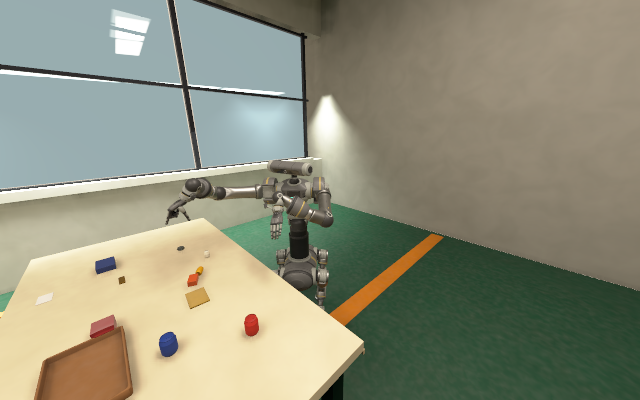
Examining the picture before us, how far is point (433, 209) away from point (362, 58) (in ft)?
9.40

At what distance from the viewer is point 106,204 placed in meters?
2.78

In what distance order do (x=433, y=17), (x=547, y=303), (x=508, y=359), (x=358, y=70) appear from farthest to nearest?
(x=358, y=70) → (x=433, y=17) → (x=547, y=303) → (x=508, y=359)

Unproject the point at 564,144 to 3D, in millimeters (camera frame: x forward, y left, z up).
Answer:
(2438, -2658, 603)

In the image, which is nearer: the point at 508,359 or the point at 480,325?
the point at 508,359

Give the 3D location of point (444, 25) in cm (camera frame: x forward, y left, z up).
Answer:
(298.6, -165.8, 232.3)

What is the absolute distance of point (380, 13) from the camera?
3.55m

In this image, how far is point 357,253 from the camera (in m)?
3.05

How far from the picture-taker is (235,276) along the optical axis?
1.32 m

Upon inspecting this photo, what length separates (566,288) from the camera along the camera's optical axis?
2.33 metres

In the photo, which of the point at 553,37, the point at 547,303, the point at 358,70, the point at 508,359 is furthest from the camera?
the point at 358,70

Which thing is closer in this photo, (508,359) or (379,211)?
(508,359)

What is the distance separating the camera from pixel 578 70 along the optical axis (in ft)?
7.43

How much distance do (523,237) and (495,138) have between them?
51.54 inches

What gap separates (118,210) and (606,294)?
5526mm

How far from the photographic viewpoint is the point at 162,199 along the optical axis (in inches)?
124.89

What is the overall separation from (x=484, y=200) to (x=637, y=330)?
166.6 cm

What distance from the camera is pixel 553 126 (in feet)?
8.10

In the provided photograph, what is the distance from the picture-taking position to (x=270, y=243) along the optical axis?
3.36 m

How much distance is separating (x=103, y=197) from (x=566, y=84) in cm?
536.7

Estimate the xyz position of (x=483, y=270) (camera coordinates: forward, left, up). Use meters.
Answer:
(2.644, -1.927, -0.831)

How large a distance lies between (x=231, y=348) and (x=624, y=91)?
377.5 centimetres

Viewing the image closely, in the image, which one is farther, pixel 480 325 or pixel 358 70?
pixel 358 70
